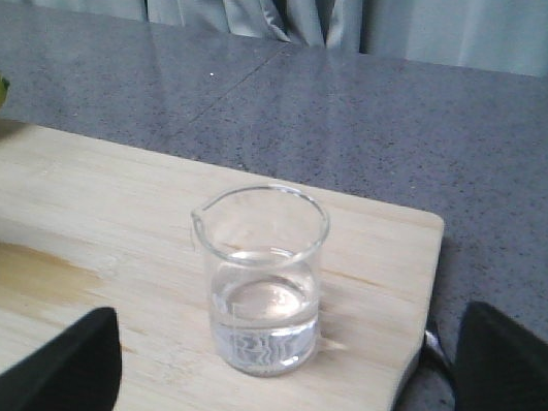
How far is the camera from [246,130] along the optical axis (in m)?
0.421

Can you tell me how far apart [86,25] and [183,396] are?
0.587 meters

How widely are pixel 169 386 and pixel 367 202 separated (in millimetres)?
157

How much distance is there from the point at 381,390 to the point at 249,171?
8.06 inches

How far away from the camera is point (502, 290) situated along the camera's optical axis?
26.5 cm

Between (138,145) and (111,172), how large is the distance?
7.4cm

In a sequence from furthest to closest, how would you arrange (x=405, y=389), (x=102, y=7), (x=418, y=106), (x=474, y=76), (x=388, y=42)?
(x=102, y=7) > (x=388, y=42) > (x=474, y=76) > (x=418, y=106) > (x=405, y=389)

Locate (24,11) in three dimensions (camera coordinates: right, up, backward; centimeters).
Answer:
(-33.5, 26.0, -70.1)

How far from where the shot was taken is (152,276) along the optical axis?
248 mm

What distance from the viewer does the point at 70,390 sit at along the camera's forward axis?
0.297 ft

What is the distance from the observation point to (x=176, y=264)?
25.4cm

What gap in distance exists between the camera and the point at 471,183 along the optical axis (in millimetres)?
354

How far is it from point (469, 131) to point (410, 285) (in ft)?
0.750

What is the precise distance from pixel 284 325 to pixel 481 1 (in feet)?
1.532

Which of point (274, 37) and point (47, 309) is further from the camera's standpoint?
point (274, 37)

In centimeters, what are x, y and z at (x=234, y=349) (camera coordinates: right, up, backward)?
(-1.5, -5.5, -19.5)

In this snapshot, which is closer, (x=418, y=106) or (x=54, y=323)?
(x=54, y=323)

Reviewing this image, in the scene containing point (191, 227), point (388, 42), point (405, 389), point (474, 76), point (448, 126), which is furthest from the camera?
point (388, 42)

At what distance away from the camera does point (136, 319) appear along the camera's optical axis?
22.5 centimetres

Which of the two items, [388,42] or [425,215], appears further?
[388,42]

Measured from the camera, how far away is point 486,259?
0.286 meters

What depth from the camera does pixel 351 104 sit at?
466 mm

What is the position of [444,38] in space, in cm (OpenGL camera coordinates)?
(19.1, 18.7, -56.1)
